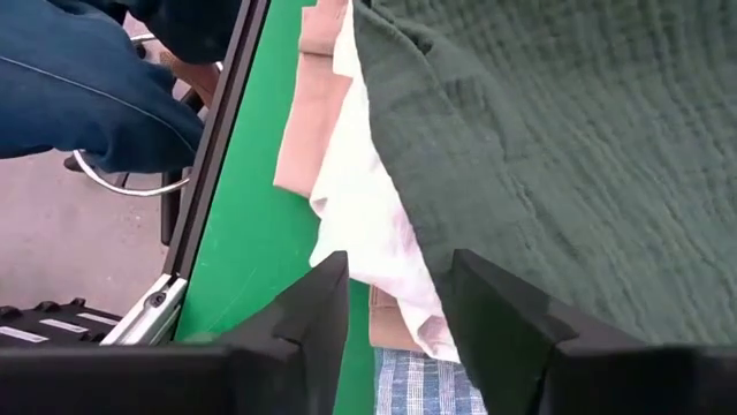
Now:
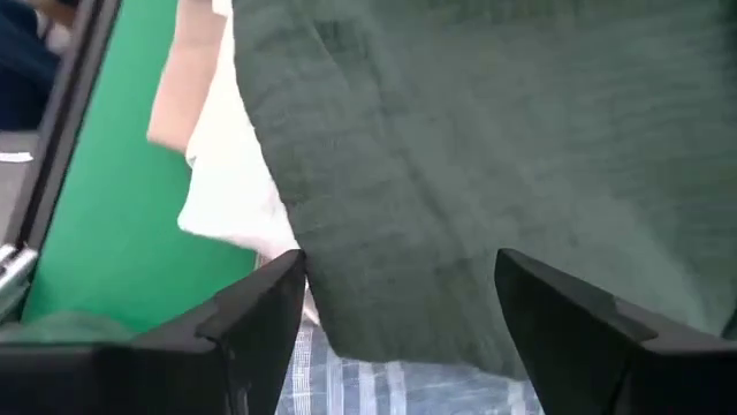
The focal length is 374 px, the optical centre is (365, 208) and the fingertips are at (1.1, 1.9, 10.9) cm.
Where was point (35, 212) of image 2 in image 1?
[185, 244]
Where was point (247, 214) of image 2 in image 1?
[370, 254]
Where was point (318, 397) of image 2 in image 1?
out of view
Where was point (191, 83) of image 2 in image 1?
[311, 134]
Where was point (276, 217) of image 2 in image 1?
[399, 260]
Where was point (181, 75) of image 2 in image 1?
[302, 128]
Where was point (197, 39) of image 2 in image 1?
[314, 94]
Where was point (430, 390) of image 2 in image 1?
out of view
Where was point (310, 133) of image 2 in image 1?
[443, 181]
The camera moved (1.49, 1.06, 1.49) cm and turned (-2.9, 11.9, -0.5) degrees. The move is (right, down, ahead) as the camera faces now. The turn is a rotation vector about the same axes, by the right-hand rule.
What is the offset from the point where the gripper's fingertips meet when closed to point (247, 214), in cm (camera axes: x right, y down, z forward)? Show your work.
Same point in image 1: (370, 254)
Lens distortion: small
With the camera's turn undone = (370, 254) rotated by (2.9, -11.9, 0.5) degrees = (291, 235)
Disparity in x = 291 − 247 = 44 px
Pixels from centre = 291 − 365 = -74 px
Depth = (focal length × move right − pixels from centre × move ahead) / disparity = (374 × 1.49 − (-74) × 1.49) / 44 = (557.26 − (-110.26)) / 44 = 667.52 / 44 = 15.2 cm
Right of the camera = (x − centre x) × depth / focal length = (247 − 365) × 15.2 / 374 = -4.8 cm
Down from the camera = (y − centre y) × depth / focal length = (214 − 208) × 15.2 / 374 = 0.2 cm
Offset = (right, down, depth) − fingertips = (-4.8, 0.2, 15.2) − (1.1, 1.9, 10.9) = (-5.9, -1.7, 4.3) cm
Is that point where the fingertips would close? no
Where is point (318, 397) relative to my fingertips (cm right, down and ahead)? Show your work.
Same point in image 1: out of view, so can't triangulate
Depth ≈ 17.8 cm
Right of the camera = (x − centre x) × depth / focal length = (318 − 365) × 17.8 / 374 = -2.2 cm
Down from the camera = (y − centre y) × depth / focal length = (397 − 208) × 17.8 / 374 = 9.0 cm
Offset = (right, down, depth) − fingertips = (-2.2, 9.0, 17.8) − (1.1, 1.9, 10.9) = (-3.3, 7.1, 6.9) cm
Is that point where the fingertips would close? no
